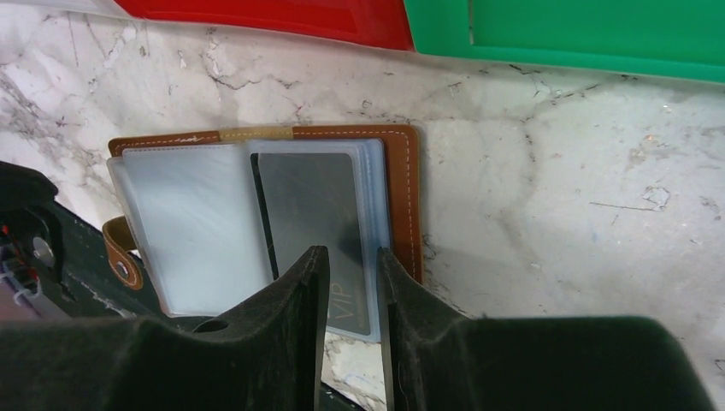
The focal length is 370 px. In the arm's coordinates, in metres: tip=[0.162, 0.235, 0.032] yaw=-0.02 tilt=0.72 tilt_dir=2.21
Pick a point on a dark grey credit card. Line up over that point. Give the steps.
Dark grey credit card: pixel (305, 181)
Going straight down, the gripper lands at: (361, 246)
Error right in the image: about -0.026 m
Error up in the image: about 0.026 m
Image right, in the arm's axes = (cos(yaw), sin(yaw)) = (cos(-0.02), sin(-0.02)) = (1.000, -0.020)
Image up, in the arm's axes = (-sin(yaw), cos(yaw)) = (0.020, 1.000)
Move = error right * image right + error up * image up = -0.026 * (1.000, -0.020) + 0.026 * (0.020, 1.000) = (-0.025, 0.027) m
Target = tip + move = (0.162, 0.235) + (-0.025, 0.027) = (0.137, 0.262) m
Distance to move = sqrt((-0.025)^2 + 0.027^2) = 0.037 m
Lined up before the move (within 0.02 m)? 0.037 >= 0.02, so no
